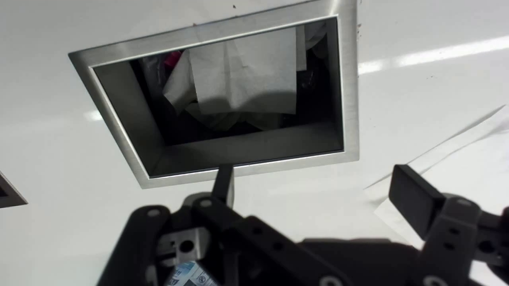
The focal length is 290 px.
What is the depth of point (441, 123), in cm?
32.7
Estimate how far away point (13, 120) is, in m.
0.354
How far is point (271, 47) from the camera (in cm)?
40.0
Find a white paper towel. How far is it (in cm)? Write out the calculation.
Position in the image: (244, 66)
Edge pixels: (192, 71), (296, 70)
Size in pixels = sqrt((296 - 192)^2 + (71 - 70)^2) = 104 px
Physical size: about 14.8 cm
Depth = focal length * physical size / size in pixels = 290 * 14.8 / 104 = 41.3 cm
